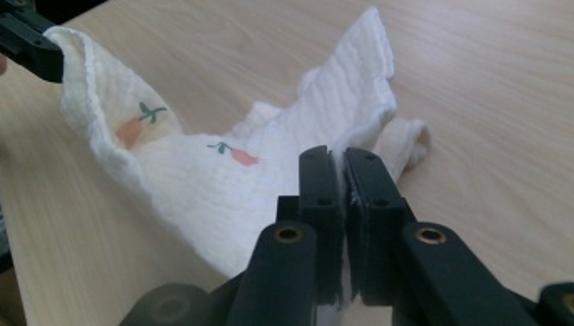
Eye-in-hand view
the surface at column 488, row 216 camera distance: 0.193 m
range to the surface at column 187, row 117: 0.311 m
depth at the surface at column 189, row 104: 0.322 m
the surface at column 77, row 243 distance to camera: 0.254 m
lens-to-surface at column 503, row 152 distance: 0.215 m
